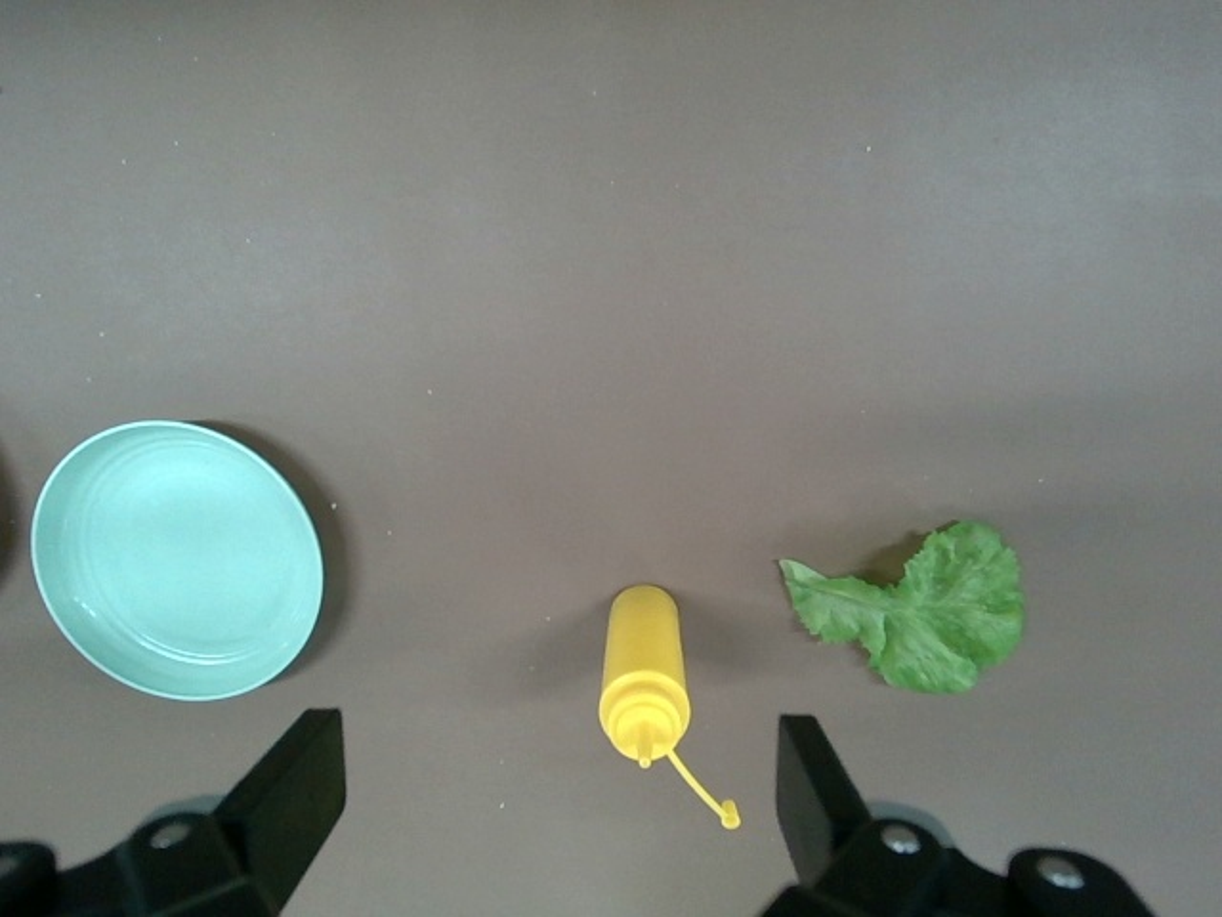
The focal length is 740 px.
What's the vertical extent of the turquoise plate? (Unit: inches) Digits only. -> 0.8
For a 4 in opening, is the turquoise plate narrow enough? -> no
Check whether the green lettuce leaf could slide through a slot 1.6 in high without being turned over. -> yes
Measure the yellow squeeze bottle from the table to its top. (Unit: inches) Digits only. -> 6.2
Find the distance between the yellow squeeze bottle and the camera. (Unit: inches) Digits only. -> 14.5
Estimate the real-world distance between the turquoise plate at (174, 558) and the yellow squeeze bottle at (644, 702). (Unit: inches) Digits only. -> 14.2
